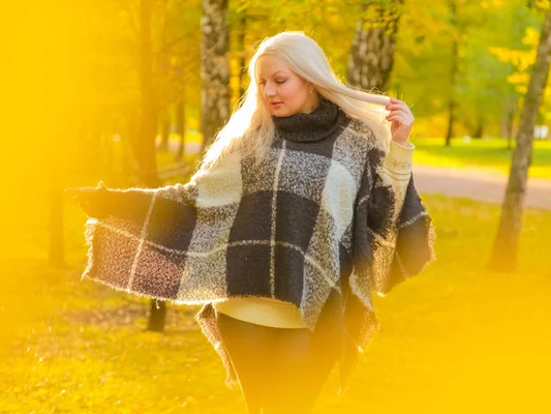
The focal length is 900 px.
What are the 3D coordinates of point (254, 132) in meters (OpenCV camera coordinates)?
(-0.09, -0.32, 3.91)

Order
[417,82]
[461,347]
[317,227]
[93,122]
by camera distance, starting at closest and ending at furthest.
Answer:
[317,227], [461,347], [93,122], [417,82]

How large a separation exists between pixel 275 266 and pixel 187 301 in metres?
0.52

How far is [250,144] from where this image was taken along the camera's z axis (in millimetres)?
3894

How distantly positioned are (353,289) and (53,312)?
8.49 m

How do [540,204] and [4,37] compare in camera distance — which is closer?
[4,37]

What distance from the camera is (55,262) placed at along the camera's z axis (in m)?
15.0

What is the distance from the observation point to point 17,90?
42.9 feet

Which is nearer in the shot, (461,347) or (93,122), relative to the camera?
(461,347)

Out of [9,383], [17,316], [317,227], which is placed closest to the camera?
[317,227]

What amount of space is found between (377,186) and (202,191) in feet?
2.56

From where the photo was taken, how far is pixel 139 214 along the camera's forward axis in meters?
4.13

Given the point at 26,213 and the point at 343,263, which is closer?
the point at 343,263

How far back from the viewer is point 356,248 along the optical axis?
3900 millimetres

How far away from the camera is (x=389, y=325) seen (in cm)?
1074

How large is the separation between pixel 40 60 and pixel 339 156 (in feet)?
32.0

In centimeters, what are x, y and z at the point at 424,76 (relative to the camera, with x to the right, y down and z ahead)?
(740, -650, 4456)

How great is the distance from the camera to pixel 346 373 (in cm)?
420

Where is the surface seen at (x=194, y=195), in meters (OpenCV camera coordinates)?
(-0.36, -0.05, 4.03)

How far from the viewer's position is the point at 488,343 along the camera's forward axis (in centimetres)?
913

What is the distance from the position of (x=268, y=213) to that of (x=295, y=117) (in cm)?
43

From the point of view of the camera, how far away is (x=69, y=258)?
16610 mm

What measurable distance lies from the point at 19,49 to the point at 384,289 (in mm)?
9770
